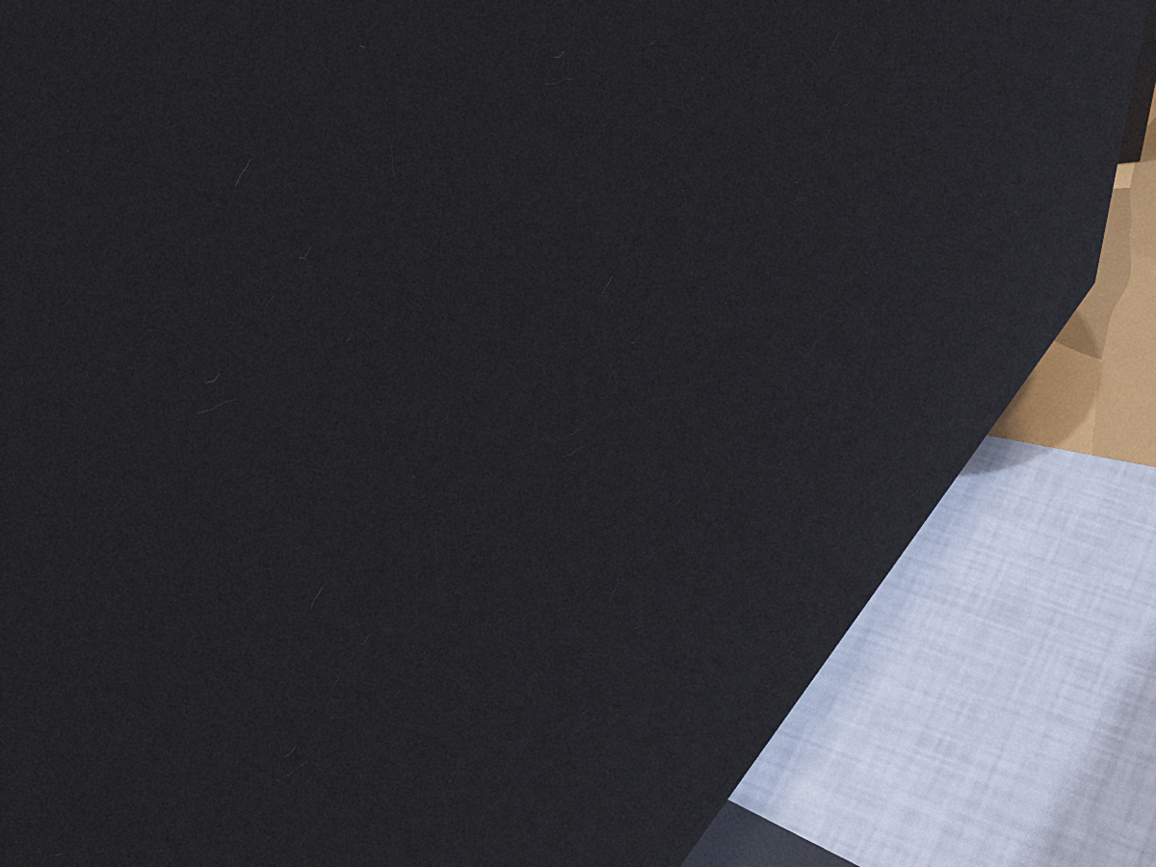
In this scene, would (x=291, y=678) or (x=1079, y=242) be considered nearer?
(x=291, y=678)

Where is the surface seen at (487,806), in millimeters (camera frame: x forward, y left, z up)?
(399, 16, -68)

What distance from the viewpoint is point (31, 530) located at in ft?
0.81

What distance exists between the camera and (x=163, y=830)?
30.0cm

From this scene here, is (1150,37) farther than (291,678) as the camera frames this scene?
Yes

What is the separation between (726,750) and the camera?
515 millimetres

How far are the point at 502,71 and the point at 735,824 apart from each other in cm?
37.7

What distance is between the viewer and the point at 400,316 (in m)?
0.30

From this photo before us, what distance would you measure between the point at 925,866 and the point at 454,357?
1.194ft

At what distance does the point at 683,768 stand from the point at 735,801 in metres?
0.17

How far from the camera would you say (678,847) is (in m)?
0.51

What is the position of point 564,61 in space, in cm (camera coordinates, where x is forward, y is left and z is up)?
(31.4, 0.2, 5.4)

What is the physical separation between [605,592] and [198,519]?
0.14 meters

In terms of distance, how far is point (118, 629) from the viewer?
10.67 inches

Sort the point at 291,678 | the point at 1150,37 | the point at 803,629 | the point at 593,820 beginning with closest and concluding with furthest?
the point at 291,678 < the point at 593,820 < the point at 803,629 < the point at 1150,37

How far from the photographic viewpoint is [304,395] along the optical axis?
28.8 centimetres

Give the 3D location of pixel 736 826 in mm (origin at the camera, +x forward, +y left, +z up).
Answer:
(635, -46, -114)

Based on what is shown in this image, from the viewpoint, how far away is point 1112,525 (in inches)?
28.55

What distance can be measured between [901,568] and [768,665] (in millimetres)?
207

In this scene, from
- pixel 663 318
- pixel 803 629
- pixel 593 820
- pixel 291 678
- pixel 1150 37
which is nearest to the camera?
pixel 291 678

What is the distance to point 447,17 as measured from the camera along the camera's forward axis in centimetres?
28.2

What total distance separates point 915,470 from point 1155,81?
1.076ft

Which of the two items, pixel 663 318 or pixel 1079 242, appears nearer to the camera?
pixel 663 318
